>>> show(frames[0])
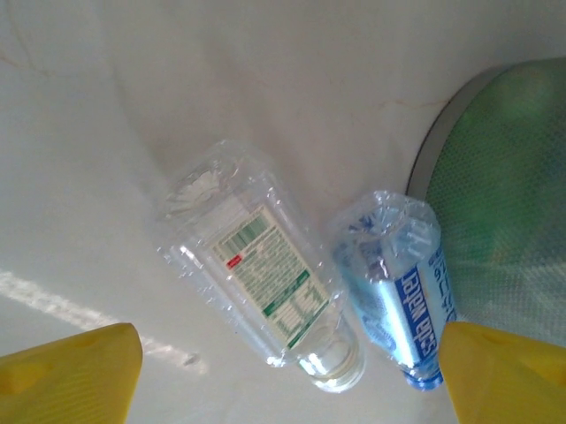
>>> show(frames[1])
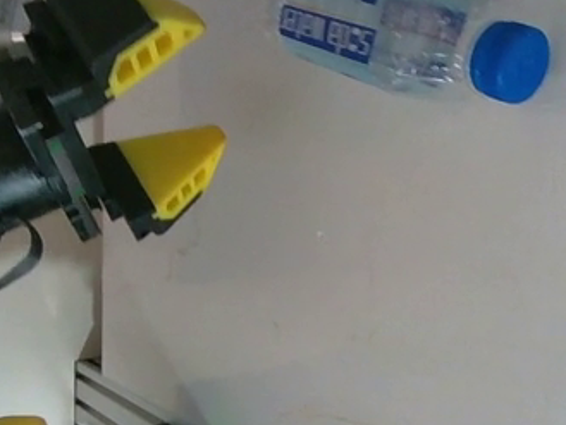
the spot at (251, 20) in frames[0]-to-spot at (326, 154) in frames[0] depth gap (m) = 0.042
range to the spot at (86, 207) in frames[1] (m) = 0.346
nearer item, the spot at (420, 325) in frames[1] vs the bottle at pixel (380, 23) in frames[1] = bottle at pixel (380, 23) in frames[1]
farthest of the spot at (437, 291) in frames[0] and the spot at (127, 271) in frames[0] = spot at (437, 291) in frames[0]
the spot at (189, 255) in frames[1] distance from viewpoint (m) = 0.563
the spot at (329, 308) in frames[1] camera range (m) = 0.414
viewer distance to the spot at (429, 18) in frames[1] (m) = 0.292
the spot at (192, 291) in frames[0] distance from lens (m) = 0.195
